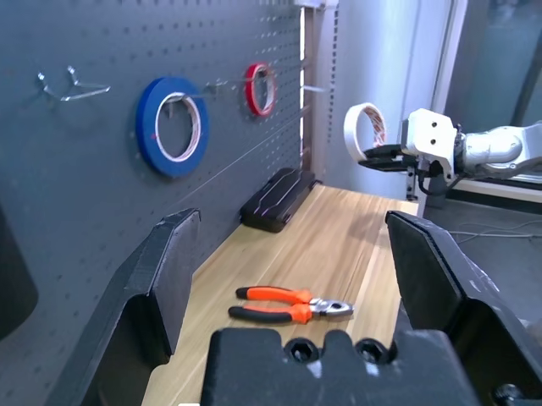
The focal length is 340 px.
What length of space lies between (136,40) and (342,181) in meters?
0.87

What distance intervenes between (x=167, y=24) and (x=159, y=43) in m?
0.03

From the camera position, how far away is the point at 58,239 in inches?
11.87

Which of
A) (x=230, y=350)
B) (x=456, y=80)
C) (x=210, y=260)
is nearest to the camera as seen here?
(x=230, y=350)

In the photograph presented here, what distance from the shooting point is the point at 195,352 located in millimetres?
386

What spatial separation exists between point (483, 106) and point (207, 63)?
65.21 inches

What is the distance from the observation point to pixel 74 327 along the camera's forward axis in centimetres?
33.4

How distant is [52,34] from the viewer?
0.27 m

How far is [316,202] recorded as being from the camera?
0.68 metres

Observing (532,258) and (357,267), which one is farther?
(532,258)

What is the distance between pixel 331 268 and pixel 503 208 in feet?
5.46

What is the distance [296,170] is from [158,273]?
0.66 meters

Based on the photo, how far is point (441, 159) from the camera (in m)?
0.38

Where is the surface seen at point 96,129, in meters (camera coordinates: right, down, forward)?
(-0.165, -0.070, 0.317)

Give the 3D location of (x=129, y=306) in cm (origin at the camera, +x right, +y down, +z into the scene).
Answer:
(-3.3, 2.4, 7.8)

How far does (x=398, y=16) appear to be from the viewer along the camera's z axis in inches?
33.21

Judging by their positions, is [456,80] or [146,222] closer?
[146,222]

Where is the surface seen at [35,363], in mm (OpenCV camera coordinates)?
(-213, 147, 302)

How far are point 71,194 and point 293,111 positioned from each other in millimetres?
547

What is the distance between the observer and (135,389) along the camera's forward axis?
7.8cm

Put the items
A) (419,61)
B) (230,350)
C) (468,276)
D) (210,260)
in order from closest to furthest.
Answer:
(230,350) → (468,276) → (210,260) → (419,61)

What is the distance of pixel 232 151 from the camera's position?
0.55 m

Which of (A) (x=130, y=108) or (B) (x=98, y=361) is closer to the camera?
(B) (x=98, y=361)
